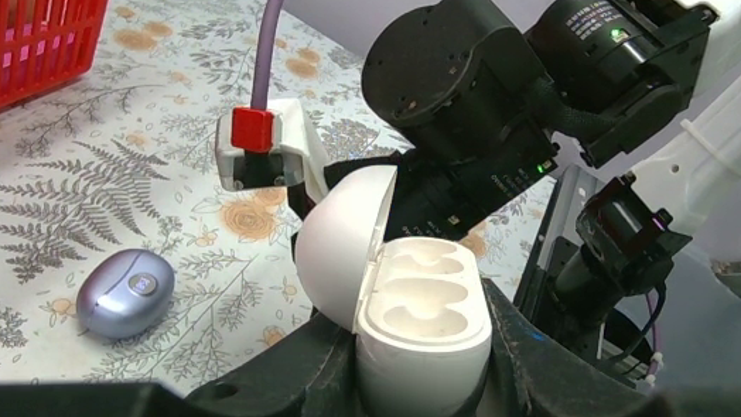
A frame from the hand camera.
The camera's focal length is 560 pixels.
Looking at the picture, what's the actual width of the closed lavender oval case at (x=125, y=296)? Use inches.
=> Maybe 2.0 inches.
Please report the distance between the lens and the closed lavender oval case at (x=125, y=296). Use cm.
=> The camera is 33.7 centimeters from the closed lavender oval case at (x=125, y=296).
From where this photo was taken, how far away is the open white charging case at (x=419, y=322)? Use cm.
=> Close to 9.5 centimeters.
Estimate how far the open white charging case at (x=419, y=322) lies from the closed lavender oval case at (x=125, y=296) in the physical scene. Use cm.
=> They're about 30.5 centimeters apart.
